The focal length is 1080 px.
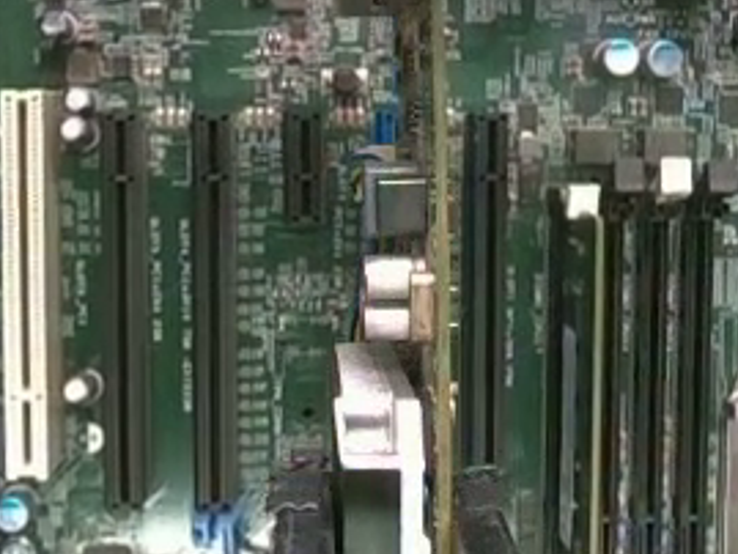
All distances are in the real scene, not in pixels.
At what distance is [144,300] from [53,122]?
4.5 centimetres

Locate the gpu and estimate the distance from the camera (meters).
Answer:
[379, 467], 0.138 meters

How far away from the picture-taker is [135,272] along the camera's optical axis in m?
0.24

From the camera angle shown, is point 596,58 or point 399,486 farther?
point 596,58

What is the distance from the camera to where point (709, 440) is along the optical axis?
0.839 feet

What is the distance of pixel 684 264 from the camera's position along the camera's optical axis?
0.25 m

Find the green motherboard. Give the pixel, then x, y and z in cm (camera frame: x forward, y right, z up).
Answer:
(163, 28), at (23.9, -4.6, 5.6)

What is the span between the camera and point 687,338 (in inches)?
9.92

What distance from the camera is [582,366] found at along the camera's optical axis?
24.8 centimetres

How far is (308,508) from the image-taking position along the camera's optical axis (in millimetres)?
141

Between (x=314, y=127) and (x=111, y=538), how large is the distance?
0.11 metres

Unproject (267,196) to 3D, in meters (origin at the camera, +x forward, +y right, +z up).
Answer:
(0.244, -0.023, 0.018)

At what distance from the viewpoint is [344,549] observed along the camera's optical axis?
137 millimetres

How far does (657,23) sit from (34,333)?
0.15 metres

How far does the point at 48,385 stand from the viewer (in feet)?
0.78

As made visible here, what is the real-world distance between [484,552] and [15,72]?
0.16 metres

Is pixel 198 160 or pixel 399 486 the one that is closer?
pixel 399 486

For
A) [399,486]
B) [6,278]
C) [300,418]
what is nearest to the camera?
[399,486]

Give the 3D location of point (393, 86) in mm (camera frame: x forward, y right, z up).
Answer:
(243, 5, 43)
